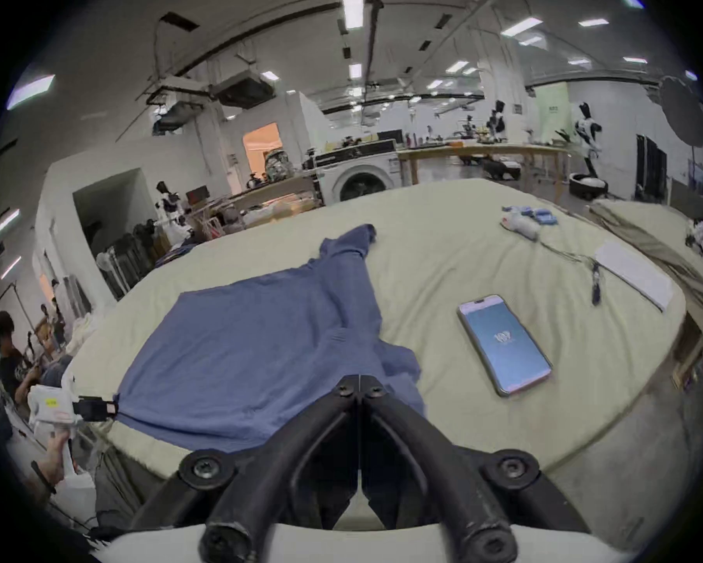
distance from camera to pixel <226, 320>: 0.413 m
camera distance pixel <347, 155> minus pixel <339, 288>: 1.005 m
pixel <264, 94> depth value: 4.221 m
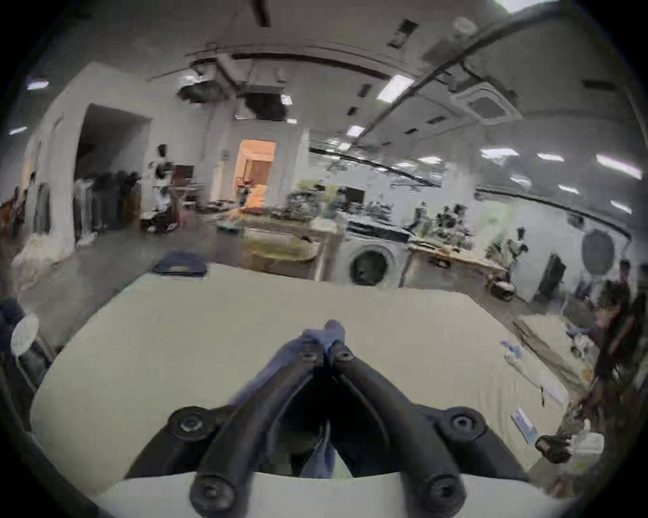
distance from camera to pixel <242, 139>: 5.084 m
camera distance pixel <427, 217> minus pixel <417, 334>: 5.385 m
pixel <240, 167> depth value: 5.436 m
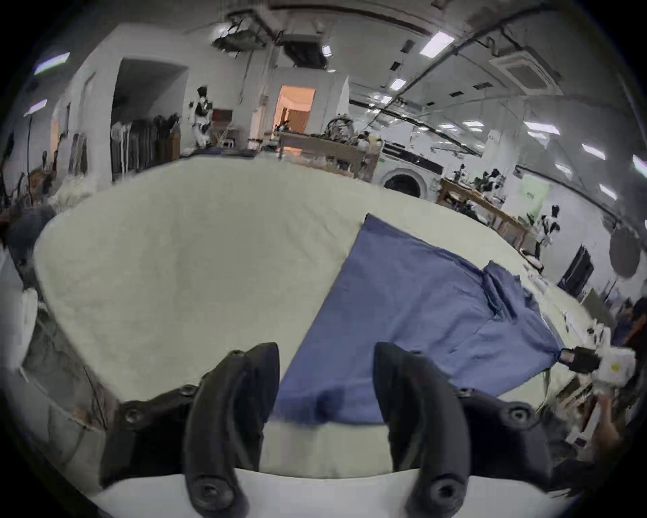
distance from camera to pixel <302, 113>: 4.988 m
camera distance pixel <227, 113> minus pixel <302, 167>: 2.824 m
pixel <235, 254> depth value: 0.270 m
